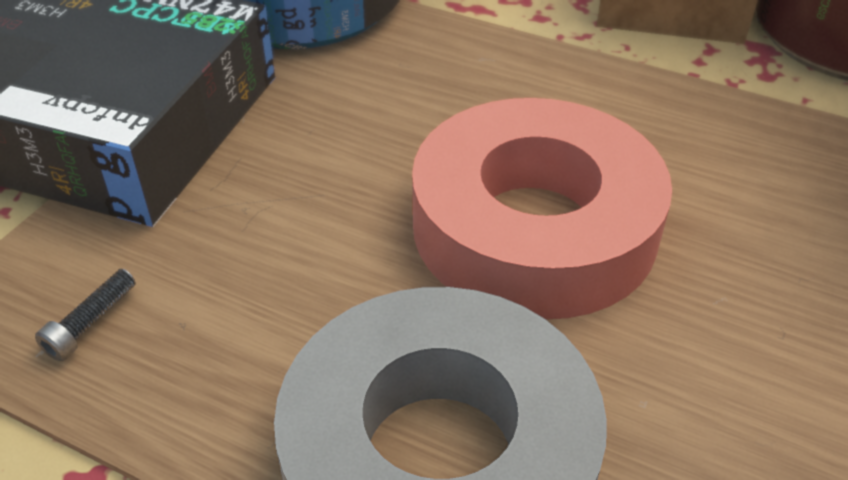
Input: what is distance of the spot at pixel <205, 452> to the camera
Output: That's 19.8 cm.
Input: Depth order question: does the spot at pixel <530, 350> come after the spot at pixel <297, 255> going away from the camera? True or false?
Output: False.
Input: How far away from the viewer does the bolt located at <82, 316> sit?
Output: Somewhere near 21.7 cm.
Input: Let me know the depth of the spot at pixel <627, 108>.
Output: It's roughly 28.8 cm from the lens.
Input: Tell me the distance from the viewpoint to the spot at pixel <641, 282>.
Output: Around 23.3 cm.
Input: How far into the scene is the spot at pixel <410, 385>, counting from the camera?
Output: The depth is 20.2 cm.
Input: i need the depth for the spot at pixel <596, 171>
Output: Roughly 24.0 cm from the viewpoint.
